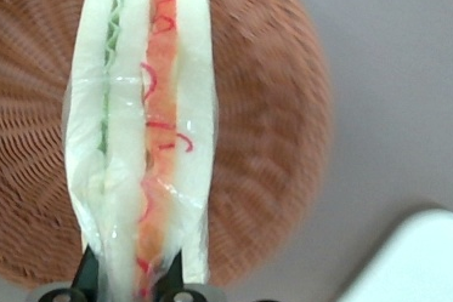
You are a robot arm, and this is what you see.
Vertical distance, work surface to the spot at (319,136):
2.3 inches.
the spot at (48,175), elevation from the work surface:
0.6 inches.
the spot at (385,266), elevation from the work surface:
0.0 inches.
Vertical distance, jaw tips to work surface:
8.1 inches.
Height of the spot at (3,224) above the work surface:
1.3 inches.
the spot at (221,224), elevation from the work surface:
1.1 inches.
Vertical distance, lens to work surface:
13.5 inches.
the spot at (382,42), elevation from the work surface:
0.0 inches.
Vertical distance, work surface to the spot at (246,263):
2.2 inches.
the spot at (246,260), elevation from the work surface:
2.2 inches.
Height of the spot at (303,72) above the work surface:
2.3 inches.
